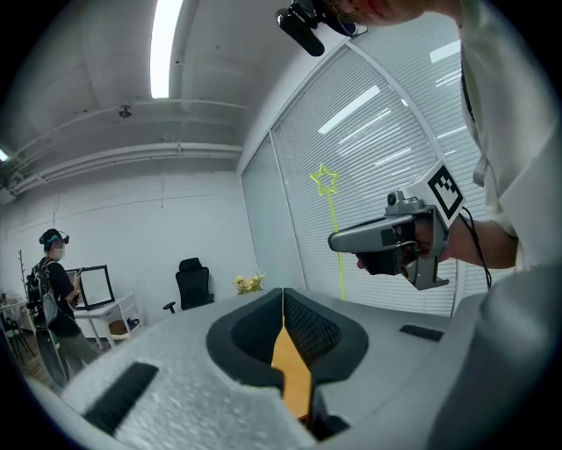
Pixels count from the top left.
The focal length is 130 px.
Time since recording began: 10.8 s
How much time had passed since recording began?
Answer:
10.8 s
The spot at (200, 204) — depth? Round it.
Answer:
~216 centimetres
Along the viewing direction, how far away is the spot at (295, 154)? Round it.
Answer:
~117 centimetres
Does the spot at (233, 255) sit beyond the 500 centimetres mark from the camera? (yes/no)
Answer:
no
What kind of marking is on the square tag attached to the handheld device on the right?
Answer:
A black-and-white pixelated marker pattern
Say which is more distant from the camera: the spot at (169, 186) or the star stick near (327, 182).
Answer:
the spot at (169, 186)
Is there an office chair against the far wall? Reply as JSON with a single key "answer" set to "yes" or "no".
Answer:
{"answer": "yes"}
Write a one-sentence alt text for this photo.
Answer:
A fisheye view from a gripper shows a bright room with two people, one of them close by on the right holding a handheld device.
